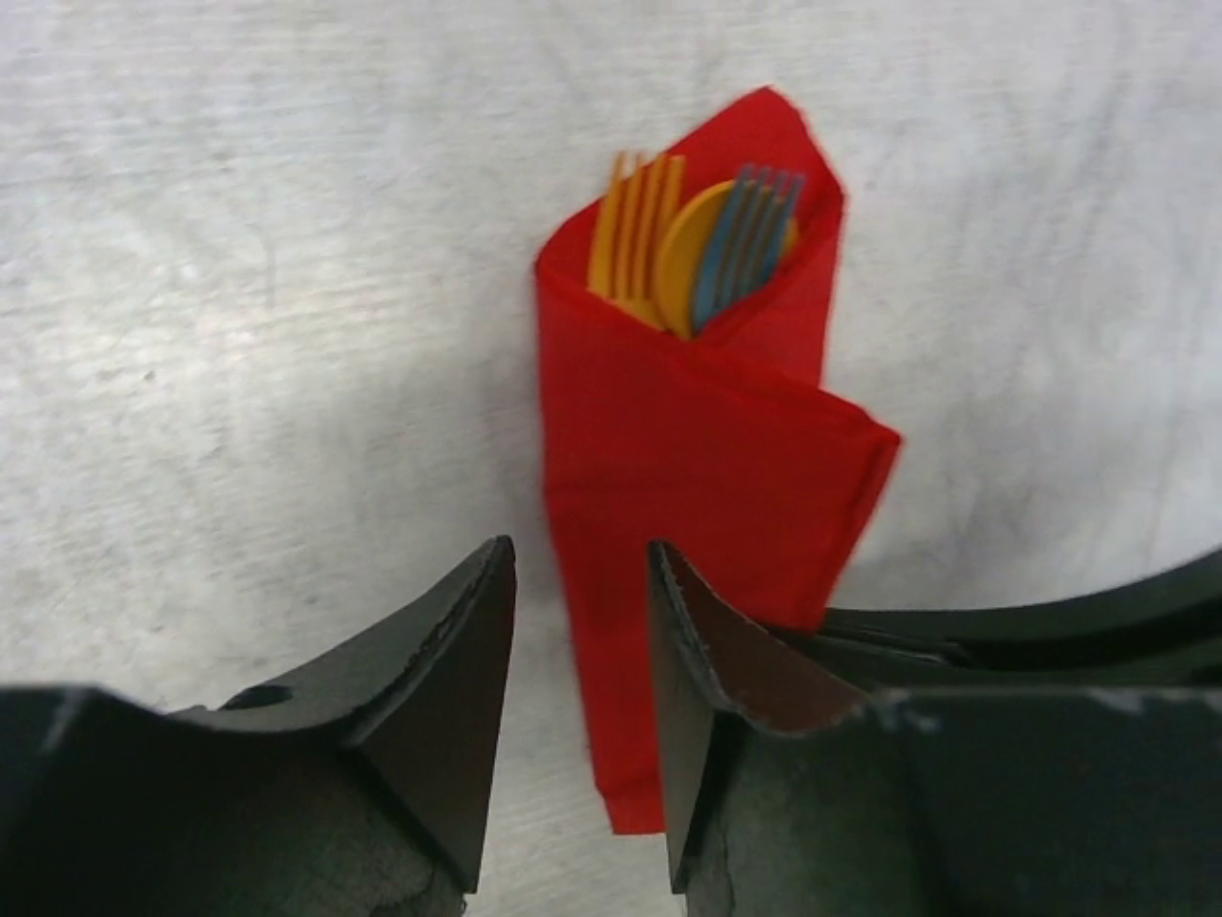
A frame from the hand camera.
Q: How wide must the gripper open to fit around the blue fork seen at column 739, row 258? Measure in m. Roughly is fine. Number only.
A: 0.02
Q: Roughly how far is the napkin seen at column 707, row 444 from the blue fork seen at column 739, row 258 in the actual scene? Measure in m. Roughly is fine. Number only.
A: 0.06
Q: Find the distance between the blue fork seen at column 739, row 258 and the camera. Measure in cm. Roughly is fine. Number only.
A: 20
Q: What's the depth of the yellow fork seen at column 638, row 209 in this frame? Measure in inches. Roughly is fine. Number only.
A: 8
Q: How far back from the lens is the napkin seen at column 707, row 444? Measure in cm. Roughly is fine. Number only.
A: 17
